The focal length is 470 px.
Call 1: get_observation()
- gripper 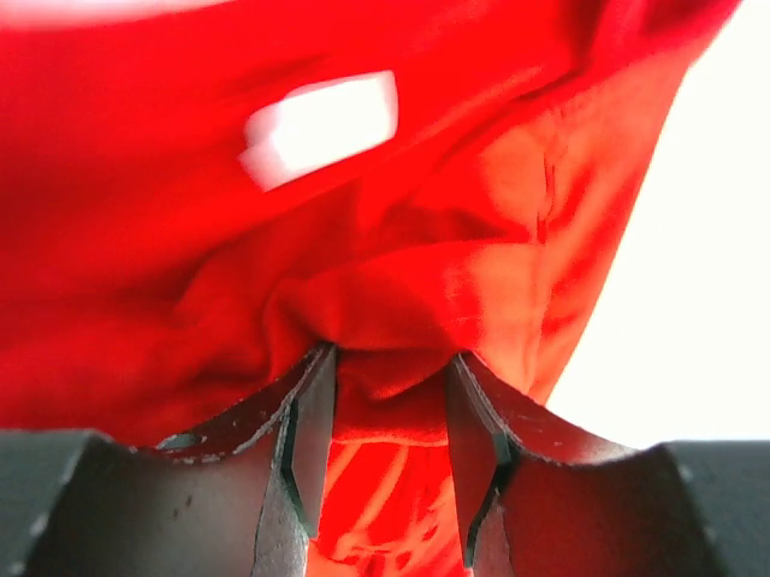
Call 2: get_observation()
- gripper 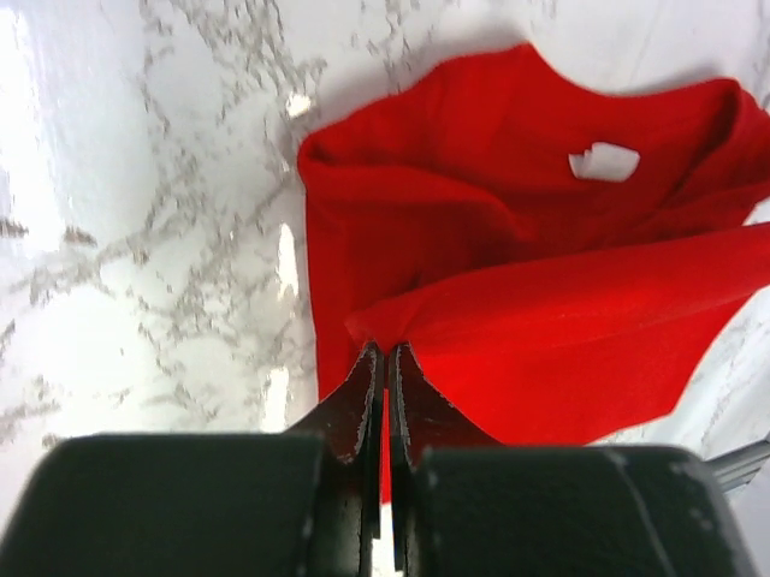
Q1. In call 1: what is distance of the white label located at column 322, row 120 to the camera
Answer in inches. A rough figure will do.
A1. 5

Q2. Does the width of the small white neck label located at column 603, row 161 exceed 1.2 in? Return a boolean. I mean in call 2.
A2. false

